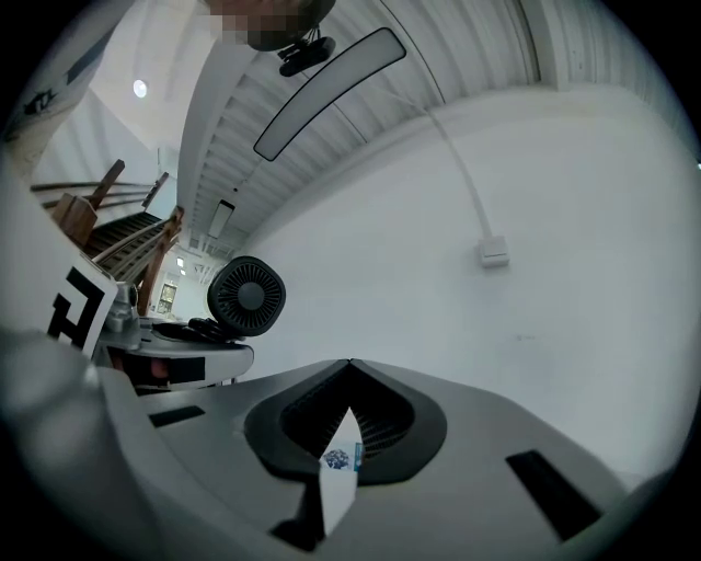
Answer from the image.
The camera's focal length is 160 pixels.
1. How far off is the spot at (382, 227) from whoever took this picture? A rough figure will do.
769 millimeters
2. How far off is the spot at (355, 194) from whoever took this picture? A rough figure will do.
991 millimeters
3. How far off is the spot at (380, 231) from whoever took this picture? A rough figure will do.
771 millimeters
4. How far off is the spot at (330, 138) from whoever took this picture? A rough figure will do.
1160 millimeters
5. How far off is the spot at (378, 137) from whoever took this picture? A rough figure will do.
1065 millimeters
